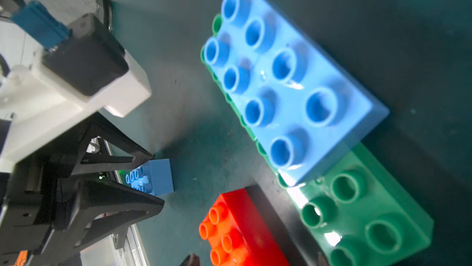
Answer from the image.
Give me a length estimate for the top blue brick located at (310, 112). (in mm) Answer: about 70 mm
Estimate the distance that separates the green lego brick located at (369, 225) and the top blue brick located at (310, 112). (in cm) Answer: about 3.7 cm
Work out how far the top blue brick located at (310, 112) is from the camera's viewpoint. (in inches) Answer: about 2.5 in
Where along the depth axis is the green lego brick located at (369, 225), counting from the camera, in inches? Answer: about 2.5 in
